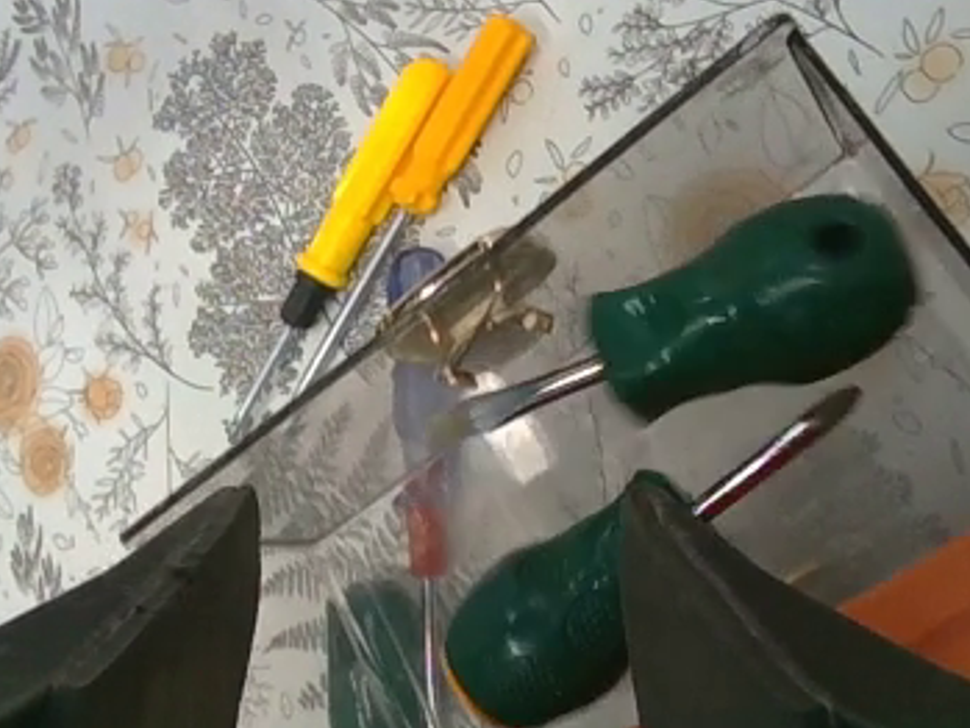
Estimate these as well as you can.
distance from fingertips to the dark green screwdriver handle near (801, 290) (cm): 7.7
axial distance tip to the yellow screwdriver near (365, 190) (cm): 19.5
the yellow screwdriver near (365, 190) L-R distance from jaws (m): 0.027 left
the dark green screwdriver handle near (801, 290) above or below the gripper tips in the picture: above
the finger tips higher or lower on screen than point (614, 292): lower
